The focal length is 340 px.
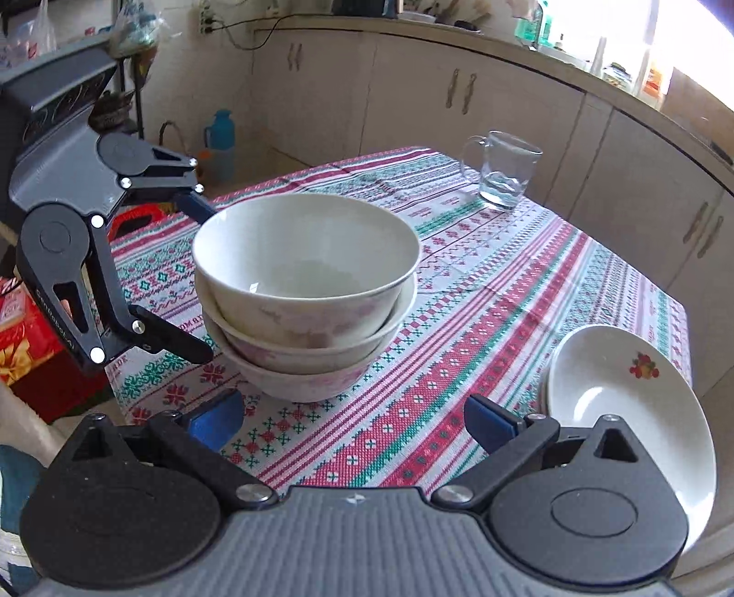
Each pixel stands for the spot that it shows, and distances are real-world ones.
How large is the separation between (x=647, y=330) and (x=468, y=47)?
0.923 metres

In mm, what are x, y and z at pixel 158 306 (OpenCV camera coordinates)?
(-153, -8, 234)

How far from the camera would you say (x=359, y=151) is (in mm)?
1271

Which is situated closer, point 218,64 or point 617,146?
point 617,146

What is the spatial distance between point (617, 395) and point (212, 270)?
29.9cm

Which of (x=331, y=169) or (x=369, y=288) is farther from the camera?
(x=331, y=169)

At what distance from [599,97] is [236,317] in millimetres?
999

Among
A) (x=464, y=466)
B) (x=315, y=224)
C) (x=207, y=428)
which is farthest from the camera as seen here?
(x=315, y=224)

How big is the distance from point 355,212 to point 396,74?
1.113 m

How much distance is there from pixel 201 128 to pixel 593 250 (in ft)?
5.829

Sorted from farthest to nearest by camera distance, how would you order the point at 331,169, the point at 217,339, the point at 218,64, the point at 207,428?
the point at 218,64
the point at 331,169
the point at 217,339
the point at 207,428

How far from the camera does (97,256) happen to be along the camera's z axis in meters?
0.131

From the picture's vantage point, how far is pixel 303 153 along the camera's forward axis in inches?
59.39

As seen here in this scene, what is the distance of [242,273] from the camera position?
0.184 metres

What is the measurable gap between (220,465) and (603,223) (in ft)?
3.461

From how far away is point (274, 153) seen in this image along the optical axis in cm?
163.5

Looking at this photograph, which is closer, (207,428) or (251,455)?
(207,428)

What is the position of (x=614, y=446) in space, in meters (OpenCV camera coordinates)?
(0.071, 0.036, 0.069)

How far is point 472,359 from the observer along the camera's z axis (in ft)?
0.773

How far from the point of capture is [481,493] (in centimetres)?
5.6

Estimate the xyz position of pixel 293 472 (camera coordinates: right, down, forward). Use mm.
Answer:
(-33, 82, 164)

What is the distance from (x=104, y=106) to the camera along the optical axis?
897 mm

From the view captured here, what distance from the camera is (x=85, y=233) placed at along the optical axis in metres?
0.129
